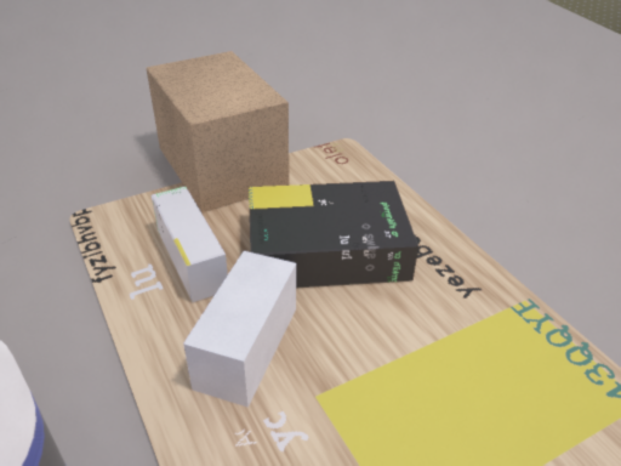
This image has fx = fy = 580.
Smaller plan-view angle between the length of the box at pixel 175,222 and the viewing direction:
27 deg
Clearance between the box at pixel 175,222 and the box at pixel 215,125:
0.4 in
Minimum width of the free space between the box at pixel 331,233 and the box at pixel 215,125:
0.9 in
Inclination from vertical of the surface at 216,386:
0 deg
